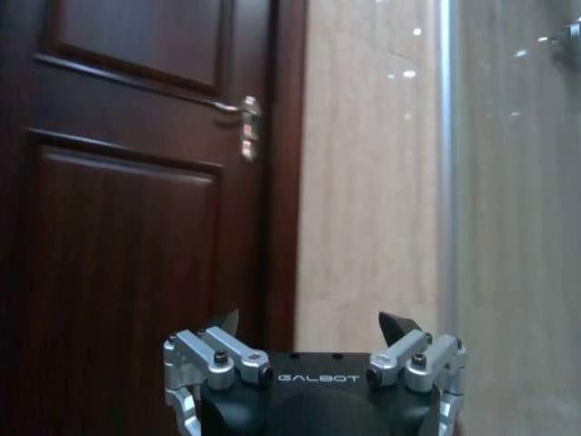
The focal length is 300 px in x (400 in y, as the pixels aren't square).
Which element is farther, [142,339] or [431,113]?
[431,113]

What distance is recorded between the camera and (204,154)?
78.5 cm

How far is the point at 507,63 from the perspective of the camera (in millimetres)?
1130

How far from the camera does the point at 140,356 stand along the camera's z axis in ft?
2.280

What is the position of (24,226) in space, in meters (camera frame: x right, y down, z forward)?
(-0.585, 0.006, 0.632)

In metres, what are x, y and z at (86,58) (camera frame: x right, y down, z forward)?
(-0.501, -0.297, 0.701)

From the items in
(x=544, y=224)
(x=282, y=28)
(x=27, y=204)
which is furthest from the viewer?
(x=544, y=224)

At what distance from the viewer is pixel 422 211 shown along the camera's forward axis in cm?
92.9

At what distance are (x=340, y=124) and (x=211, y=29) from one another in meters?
0.414

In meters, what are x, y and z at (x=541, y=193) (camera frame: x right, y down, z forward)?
(0.975, -0.086, 1.150)

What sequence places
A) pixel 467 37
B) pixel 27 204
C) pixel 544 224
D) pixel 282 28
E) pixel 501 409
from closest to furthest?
pixel 27 204 < pixel 282 28 < pixel 501 409 < pixel 467 37 < pixel 544 224

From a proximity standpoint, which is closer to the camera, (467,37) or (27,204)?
(27,204)

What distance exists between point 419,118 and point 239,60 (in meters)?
0.589

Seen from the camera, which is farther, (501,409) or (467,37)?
(467,37)

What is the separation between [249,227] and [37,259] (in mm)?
473

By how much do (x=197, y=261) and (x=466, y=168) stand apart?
90.8cm

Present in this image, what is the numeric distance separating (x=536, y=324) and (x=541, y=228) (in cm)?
28.6

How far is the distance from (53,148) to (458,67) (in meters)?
1.211

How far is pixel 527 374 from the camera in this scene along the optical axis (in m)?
1.015

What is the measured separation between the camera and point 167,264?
732 millimetres

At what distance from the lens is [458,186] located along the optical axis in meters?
0.994

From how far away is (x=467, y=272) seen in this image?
0.975 metres

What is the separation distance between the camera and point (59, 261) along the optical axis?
64.9 centimetres
